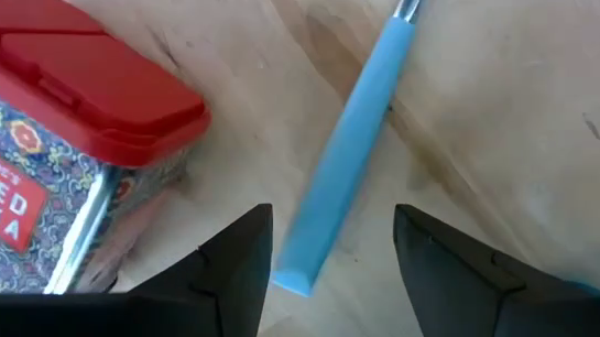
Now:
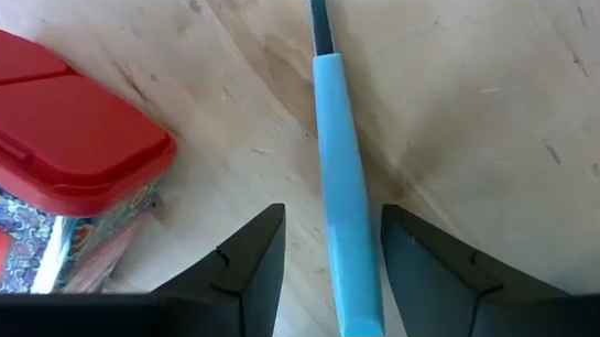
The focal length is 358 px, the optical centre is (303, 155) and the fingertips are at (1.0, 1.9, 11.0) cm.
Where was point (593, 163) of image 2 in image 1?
out of view
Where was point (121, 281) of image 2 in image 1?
[138, 260]
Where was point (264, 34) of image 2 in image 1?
[307, 0]
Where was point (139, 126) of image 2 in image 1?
[174, 89]
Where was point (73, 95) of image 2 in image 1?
[111, 53]
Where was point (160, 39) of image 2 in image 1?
[198, 2]
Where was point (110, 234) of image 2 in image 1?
[144, 198]
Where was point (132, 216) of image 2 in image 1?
[163, 184]
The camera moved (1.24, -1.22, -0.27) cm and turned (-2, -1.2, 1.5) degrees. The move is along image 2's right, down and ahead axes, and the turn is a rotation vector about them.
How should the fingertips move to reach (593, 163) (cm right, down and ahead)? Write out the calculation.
Match in image 1: out of view, so can't triangulate
Depth ≈ 9.8 cm
Right of the camera ≈ 8.1 cm
Down from the camera ≈ 0.2 cm
From the fingertips = (right, down, depth) − fingertips = (8.1, 0.2, 9.8) − (1.0, 1.9, 11.0) = (7.1, -1.7, -1.2) cm
Between the fingers? no
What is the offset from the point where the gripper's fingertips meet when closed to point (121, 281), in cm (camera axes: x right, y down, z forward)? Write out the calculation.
Match in image 1: (138, 260)
Lens distortion: small
Corrected for the turn = (138, 260) rotated by (2, 1.2, -1.5) degrees = (151, 250)
Shift in y = 250 − 281 = -31 px
Pixels from centre = 250 − 155 = 95 px
Depth = (focal length × move down − pixels from centre × move ahead) ÷ shift = (358 × (-1.22) − 95 × (-0.27)) ÷ (-31) = (-436.76 − (-25.65)) ÷ (-31) = -411.11 ÷ (-31) = 13.3 cm
Right of the camera = (x − centre x) × depth ÷ focal length = (121 − 303) × 13.3 ÷ 358 = -6.8 cm
Down from the camera = (y − centre y) × depth ÷ focal length = (281 − 155) × 13.3 ÷ 358 = 4.7 cm
From the fingertips = (right, down, depth) − fingertips = (-6.8, 4.7, 13.3) − (1.0, 1.9, 11.0) = (-7.8, 2.8, 2.3) cm
Between the fingers? no
